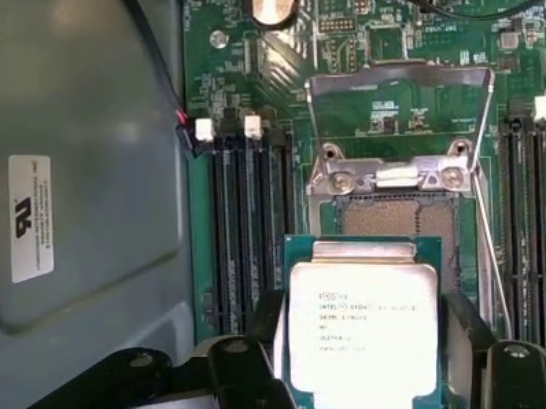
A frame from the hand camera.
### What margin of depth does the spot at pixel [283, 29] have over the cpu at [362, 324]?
I'd say 86 millimeters.

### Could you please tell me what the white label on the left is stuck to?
The white label is stuck to a grey panel.

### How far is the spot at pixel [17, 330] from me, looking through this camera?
It's about 134 millimeters away.

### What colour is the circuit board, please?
The circuit board is green.

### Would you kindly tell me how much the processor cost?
I can't tell from the photo.

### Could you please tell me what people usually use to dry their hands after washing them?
A towel.

